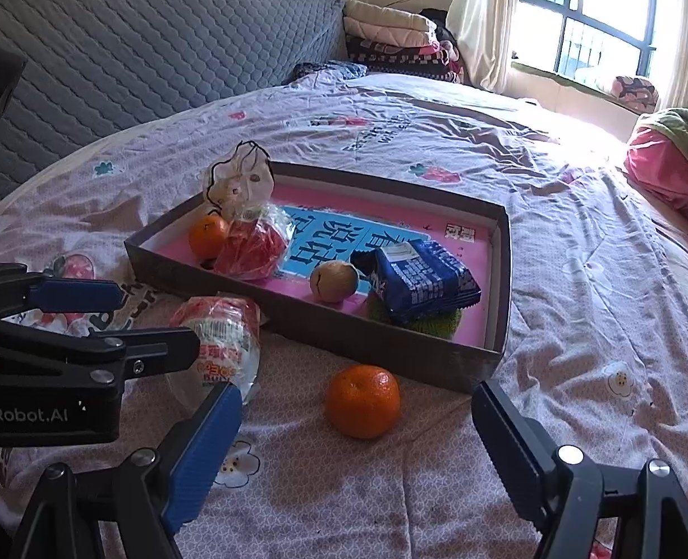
The range from the camera to the spot at pixel <283, 46> is 1150 mm.
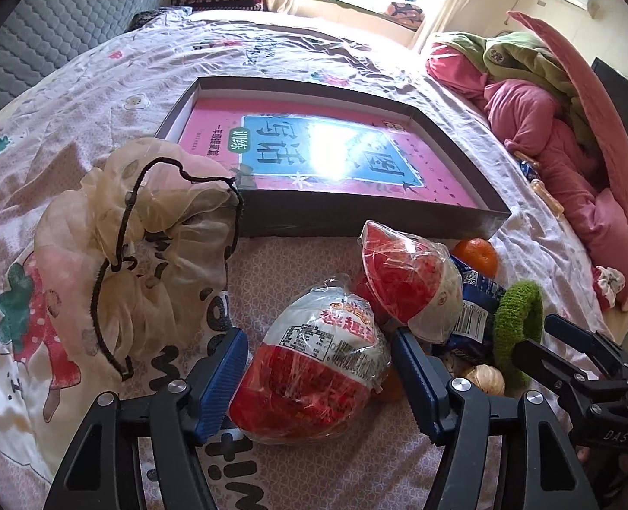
The range from the camera to the spot at pixel <524, 150> is 478 mm.
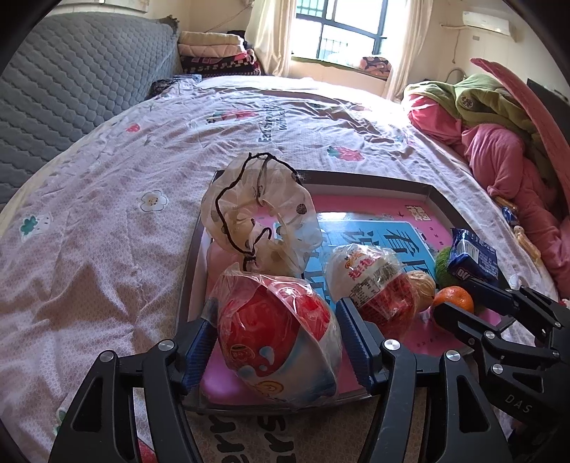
The range from the camera to the spot at pixel <184, 376> is 62 mm.
